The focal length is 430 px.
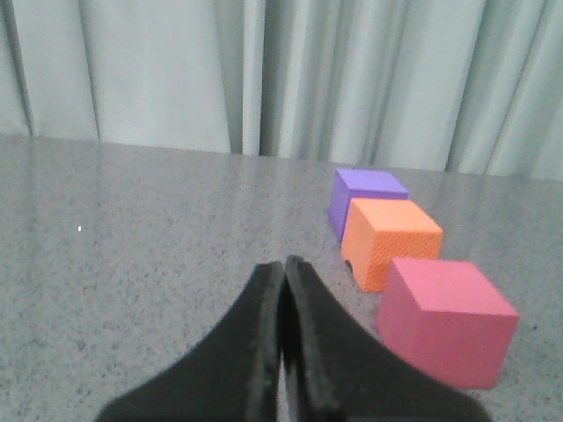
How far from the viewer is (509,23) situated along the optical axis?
2.081ft

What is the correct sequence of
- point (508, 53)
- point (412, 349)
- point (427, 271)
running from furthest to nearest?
point (508, 53) → point (427, 271) → point (412, 349)

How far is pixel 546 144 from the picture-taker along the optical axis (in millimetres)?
728

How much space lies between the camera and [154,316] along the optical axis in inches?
12.00

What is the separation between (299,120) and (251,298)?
59.6 centimetres

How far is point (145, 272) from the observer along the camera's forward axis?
0.354 m

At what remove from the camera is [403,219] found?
0.363 meters

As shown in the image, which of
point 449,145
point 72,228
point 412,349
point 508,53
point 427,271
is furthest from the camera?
point 449,145

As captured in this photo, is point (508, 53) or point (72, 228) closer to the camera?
point (72, 228)

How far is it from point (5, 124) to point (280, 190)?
0.427 metres

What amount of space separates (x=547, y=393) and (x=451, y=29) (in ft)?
1.678

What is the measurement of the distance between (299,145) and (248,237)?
0.994 feet

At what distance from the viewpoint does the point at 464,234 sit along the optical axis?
49.1 cm

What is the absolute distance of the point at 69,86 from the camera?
2.038ft

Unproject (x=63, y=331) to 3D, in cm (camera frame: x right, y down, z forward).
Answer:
(-14.2, 9.1, 28.3)

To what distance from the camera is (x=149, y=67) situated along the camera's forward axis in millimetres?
624

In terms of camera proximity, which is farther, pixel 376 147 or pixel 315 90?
pixel 376 147

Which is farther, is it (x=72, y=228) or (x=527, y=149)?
(x=527, y=149)

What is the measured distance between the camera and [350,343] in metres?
0.077

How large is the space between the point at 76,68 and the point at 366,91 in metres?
0.421

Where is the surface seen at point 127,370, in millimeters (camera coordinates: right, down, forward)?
(-91, 106, 257)

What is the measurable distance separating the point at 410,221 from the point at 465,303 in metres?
0.112

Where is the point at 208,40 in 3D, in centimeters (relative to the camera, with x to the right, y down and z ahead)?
(-10.4, -21.2, 61.0)
